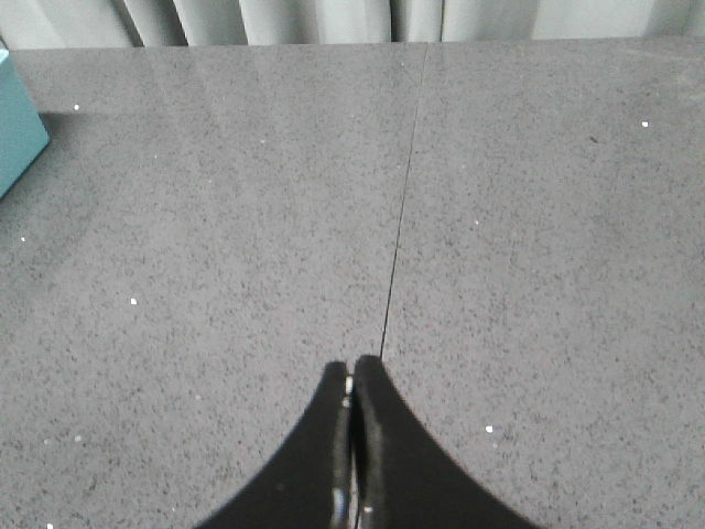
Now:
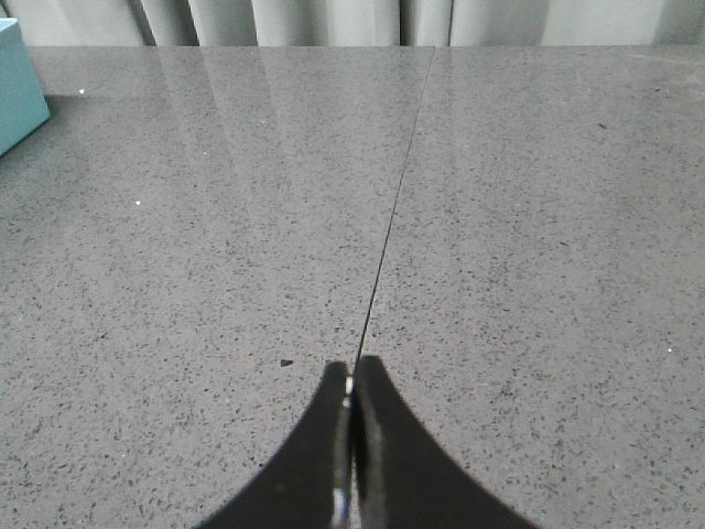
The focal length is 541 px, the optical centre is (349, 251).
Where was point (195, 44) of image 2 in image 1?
[184, 43]
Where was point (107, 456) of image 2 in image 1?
[160, 514]
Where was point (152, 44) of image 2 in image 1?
[140, 45]
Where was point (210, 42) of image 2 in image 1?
[199, 40]
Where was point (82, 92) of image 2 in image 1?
[76, 107]
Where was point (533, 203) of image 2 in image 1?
[529, 232]
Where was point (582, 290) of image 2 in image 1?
[574, 328]
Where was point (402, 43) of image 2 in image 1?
[394, 38]
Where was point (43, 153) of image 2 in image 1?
[50, 185]
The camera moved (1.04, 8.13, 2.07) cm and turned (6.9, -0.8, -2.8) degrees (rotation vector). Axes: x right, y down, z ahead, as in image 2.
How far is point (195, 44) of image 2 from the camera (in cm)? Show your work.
Same point in image 1: (184, 43)
Lens distortion: small
With the camera's turn undone = (184, 43) rotated by (-6.9, 0.8, 2.8) degrees = (207, 108)
Disparity in y = 108 - 44 = 64 px
Pixels from centre = 108 - 251 = -143 px
Depth = (focal length * move down - pixels from centre * move ahead) / disparity = (541 * 8.13 - (-143) * 2.07) / 64 = (4398.33 - (-296.01)) / 64 = 4694.34 / 64 = 73.3 cm
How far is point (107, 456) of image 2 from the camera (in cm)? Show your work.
Same point in image 1: (160, 514)
Lens distortion: small
With the camera's turn undone = (160, 514) rotated by (-6.9, 0.8, 2.8) degrees = (141, 588)
Disparity in y = 588 - 456 = 132 px
Pixels from centre = 588 - 251 = 337 px
Depth = (focal length * move down - pixels from centre * move ahead) / disparity = (541 * 8.13 - 337 * 2.07) / 132 = (4398.33 - 697.59) / 132 = 3700.74 / 132 = 28.0 cm
